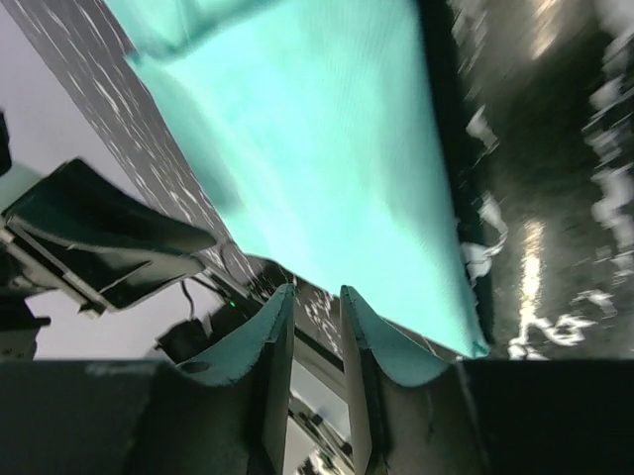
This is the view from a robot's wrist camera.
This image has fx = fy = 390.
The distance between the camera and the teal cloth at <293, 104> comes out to 16.3 cm.
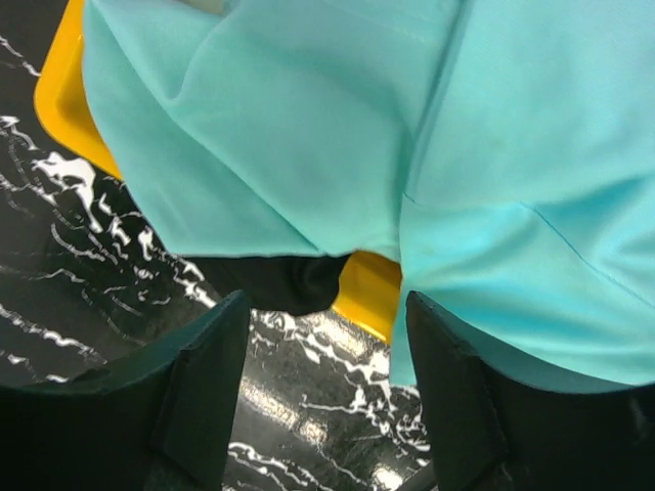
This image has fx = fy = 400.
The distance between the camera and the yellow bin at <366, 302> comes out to 21.8 cm.
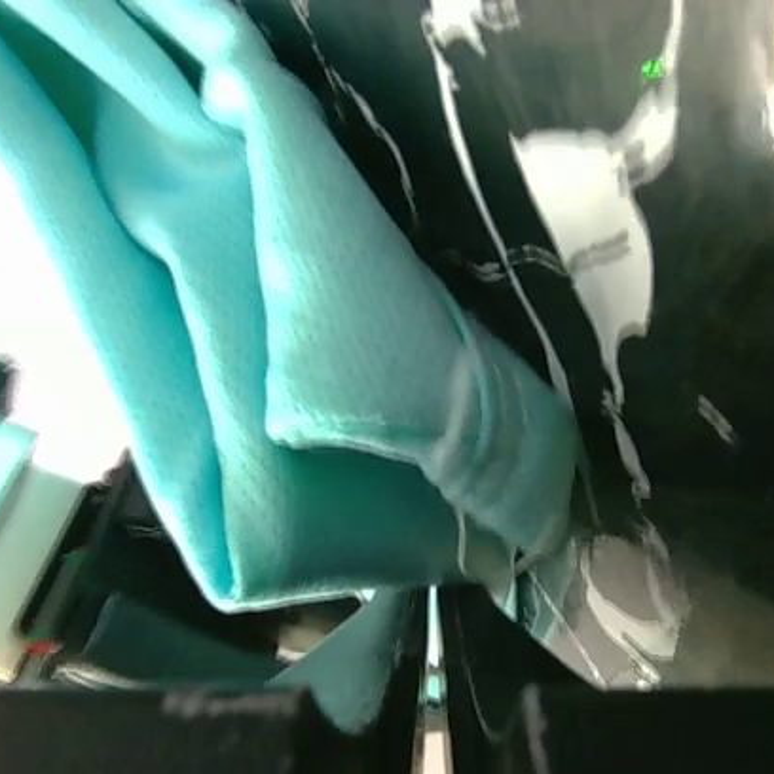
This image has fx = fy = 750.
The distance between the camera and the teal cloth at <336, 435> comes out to 7.6 cm.
